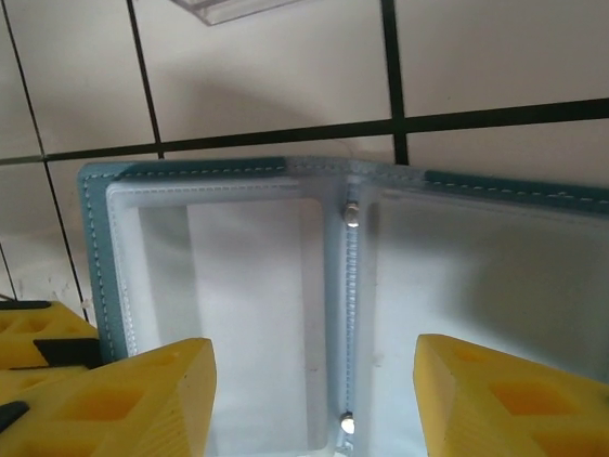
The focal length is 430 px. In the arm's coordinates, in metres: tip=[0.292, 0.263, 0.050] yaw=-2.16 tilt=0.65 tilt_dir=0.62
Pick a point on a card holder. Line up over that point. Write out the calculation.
Card holder: pixel (313, 264)
Spot straight below the gripper: (372, 309)
Error right in the picture ≈ -0.014 m
Error up in the picture ≈ 0.011 m
Picture right, in the arm's axes = (cos(yaw), sin(yaw)) = (cos(-2.16), sin(-2.16)) = (-0.556, -0.831)
Picture up, in the arm's axes = (-sin(yaw), cos(yaw)) = (0.831, -0.556)
Move = error right × picture right + error up × picture up = -0.014 × (-0.556, -0.831) + 0.011 × (0.831, -0.556) = (0.017, 0.006) m
New position = tip + move = (0.292, 0.263) + (0.017, 0.006) = (0.309, 0.269) m
Length of the move = √(0.017² + 0.006²) = 0.018 m
Lined up to begin with (within 0.02 m)? 0.018 < 0.02, so yes
